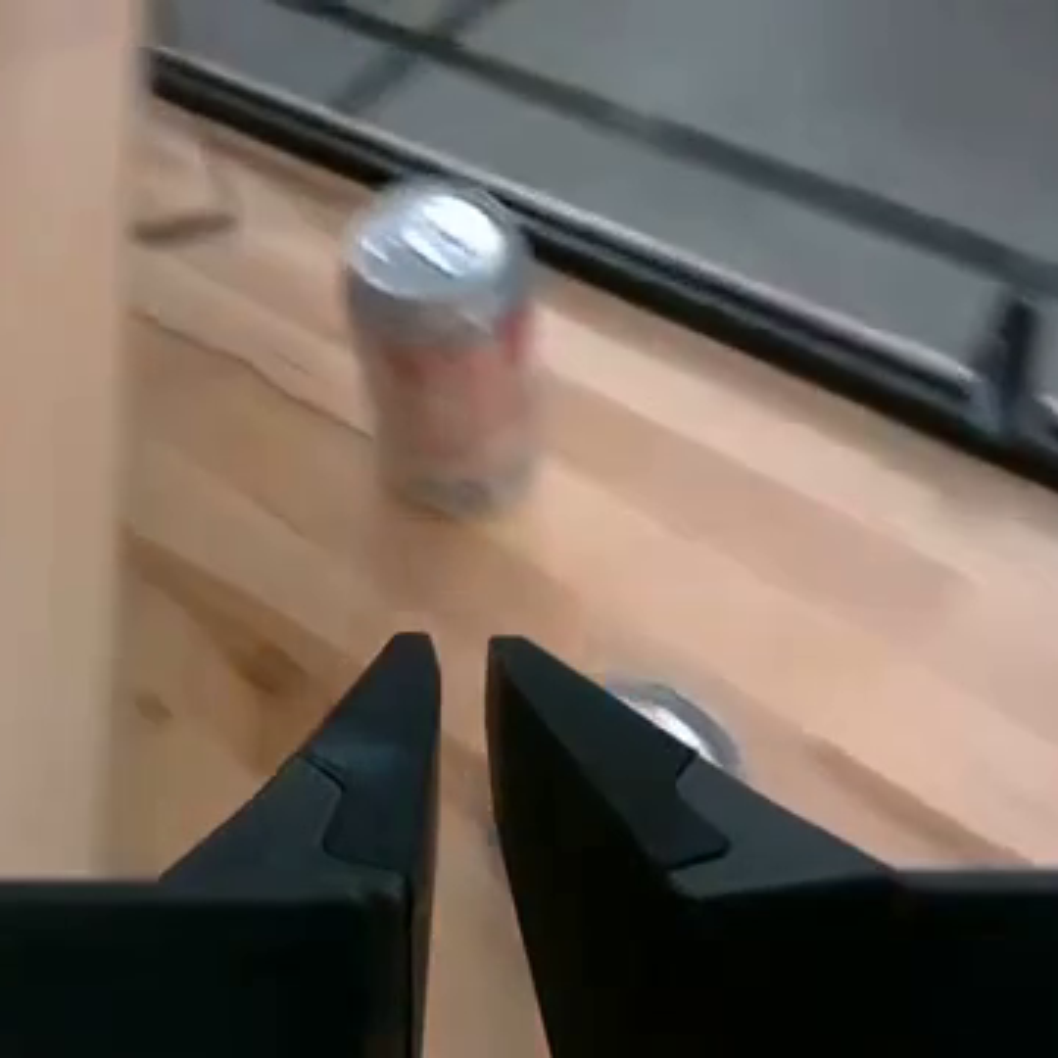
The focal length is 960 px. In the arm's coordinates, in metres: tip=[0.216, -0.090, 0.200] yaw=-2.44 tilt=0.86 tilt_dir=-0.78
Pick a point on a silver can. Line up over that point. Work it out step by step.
Silver can: at (448, 310)
Spot straight below the gripper: (493, 906)
Gap right in the image ~ -0.005 m
Gap up in the image ~ 0.161 m
Image right, in the arm's axes = (cos(yaw), sin(yaw)) = (cos(-2.44), sin(-2.44)) = (-0.764, -0.645)
Image up, in the arm's axes = (-sin(yaw), cos(yaw)) = (0.645, -0.764)
Move = gap right * image right + gap up * image up = -0.005 * (-0.764, -0.645) + 0.161 * (0.645, -0.764) = (0.108, -0.120) m
New position = tip + move = (0.216, -0.090) + (0.108, -0.120) = (0.324, -0.210) m
Length of the move = sqrt(0.108**2 + (-0.120)**2) = 0.161 m
Lined up before moving (within 0.02 m)? 0.161 >= 0.02, so no
